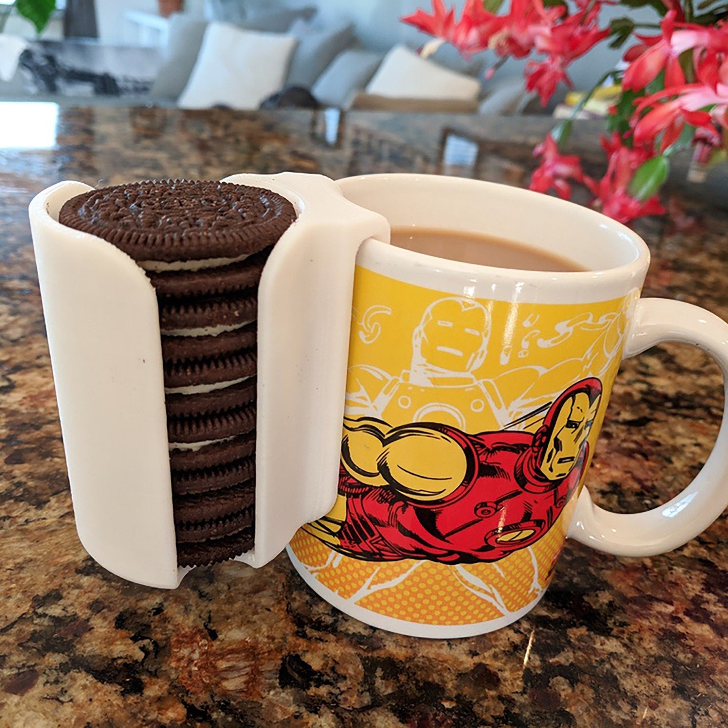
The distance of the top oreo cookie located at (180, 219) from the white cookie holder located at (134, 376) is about 32 millimeters.
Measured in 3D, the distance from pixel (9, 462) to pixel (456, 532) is 128 millimeters.
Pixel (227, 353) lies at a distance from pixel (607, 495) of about 140 millimeters.
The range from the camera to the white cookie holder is 214 millimeters.
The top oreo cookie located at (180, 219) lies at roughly 215 millimeters from the camera.
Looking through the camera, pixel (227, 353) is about 221 millimeters away.
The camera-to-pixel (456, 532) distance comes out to 245 millimeters.
